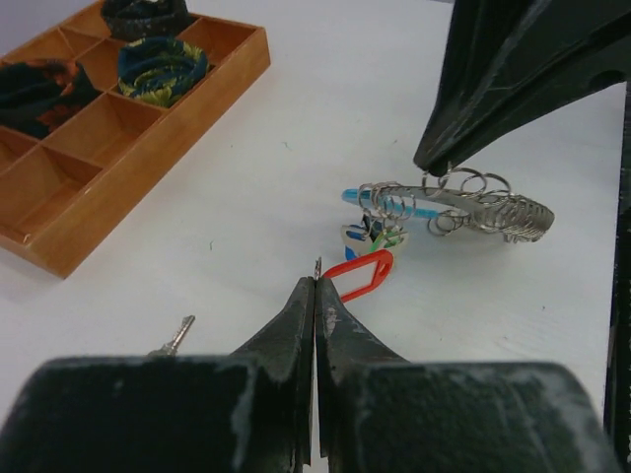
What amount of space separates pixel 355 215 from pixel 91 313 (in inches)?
9.00

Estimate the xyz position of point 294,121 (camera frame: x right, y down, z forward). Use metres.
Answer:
(-0.030, -0.125, 0.421)

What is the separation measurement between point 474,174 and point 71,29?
1.677ft

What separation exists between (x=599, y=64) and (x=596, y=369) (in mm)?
222

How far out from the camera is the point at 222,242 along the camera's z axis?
33.1cm

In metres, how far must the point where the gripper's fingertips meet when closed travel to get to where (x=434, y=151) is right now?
0.078

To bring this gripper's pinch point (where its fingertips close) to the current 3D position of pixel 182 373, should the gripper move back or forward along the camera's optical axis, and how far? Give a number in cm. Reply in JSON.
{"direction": "back", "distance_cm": 11.6}

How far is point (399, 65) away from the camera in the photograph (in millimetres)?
474

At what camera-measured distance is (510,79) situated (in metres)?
0.129

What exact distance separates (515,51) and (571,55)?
17 mm

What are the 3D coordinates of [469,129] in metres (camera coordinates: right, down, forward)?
(0.059, -0.042, 0.153)

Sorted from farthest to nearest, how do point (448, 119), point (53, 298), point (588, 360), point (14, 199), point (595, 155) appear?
point (595, 155), point (14, 199), point (53, 298), point (588, 360), point (448, 119)

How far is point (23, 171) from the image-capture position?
13.38 inches

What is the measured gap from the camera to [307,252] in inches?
12.62

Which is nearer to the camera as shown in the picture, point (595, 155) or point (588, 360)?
point (588, 360)

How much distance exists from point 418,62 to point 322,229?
0.280 meters

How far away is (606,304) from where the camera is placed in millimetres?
282

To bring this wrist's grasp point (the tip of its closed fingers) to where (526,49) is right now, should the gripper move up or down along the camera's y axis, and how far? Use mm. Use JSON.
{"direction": "up", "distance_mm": 77}

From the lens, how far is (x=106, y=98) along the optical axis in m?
0.390

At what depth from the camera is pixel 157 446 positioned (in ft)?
0.096

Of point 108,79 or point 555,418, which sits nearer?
point 555,418

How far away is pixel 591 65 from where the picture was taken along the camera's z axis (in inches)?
4.63

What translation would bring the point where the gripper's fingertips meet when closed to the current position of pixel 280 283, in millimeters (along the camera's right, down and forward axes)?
(-30, 18, 156)

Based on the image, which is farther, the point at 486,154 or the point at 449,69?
the point at 486,154

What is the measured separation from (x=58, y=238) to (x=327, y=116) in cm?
28.0

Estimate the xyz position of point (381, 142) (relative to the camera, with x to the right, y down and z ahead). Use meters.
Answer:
(0.061, -0.096, 0.395)

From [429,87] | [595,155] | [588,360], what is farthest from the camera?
[429,87]
